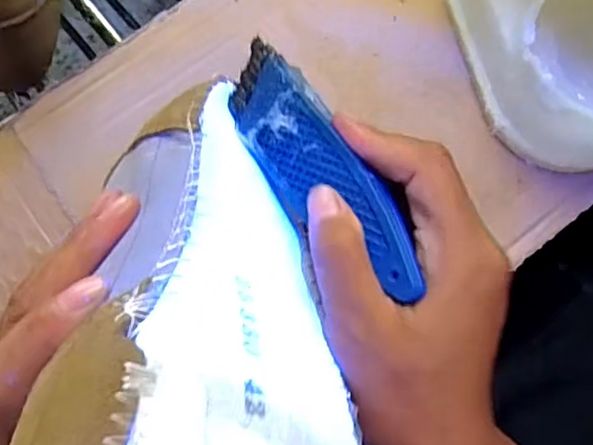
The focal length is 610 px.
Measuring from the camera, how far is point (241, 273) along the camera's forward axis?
204 mm

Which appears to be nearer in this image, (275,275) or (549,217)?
(275,275)

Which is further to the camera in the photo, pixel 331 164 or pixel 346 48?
pixel 346 48

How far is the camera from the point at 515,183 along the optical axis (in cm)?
34.5

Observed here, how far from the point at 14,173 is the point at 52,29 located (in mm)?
104

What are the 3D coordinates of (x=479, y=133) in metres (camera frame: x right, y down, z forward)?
(0.105, -0.051, 0.351)

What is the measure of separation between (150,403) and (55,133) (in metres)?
0.253

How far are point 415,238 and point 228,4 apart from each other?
0.737 feet

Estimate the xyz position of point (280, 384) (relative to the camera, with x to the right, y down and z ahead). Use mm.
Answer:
(-5, 48, 181)

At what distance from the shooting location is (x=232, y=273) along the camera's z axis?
0.200 meters

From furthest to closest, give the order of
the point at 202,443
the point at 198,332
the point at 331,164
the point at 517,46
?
the point at 517,46 → the point at 331,164 → the point at 198,332 → the point at 202,443

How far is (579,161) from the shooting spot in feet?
1.102

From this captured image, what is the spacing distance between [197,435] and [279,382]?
38mm

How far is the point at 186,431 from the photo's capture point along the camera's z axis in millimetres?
148

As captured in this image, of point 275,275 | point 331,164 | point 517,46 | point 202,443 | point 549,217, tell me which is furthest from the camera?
point 549,217

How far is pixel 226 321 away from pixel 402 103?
21.9 centimetres

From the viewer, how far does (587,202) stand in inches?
13.60

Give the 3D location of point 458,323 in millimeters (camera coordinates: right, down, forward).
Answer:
(55, 35, 209)

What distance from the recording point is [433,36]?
14.56 inches

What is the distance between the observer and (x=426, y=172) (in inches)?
8.60

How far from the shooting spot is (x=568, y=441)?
1.400 ft

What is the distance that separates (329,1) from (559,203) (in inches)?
7.15

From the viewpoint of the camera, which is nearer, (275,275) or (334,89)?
(275,275)
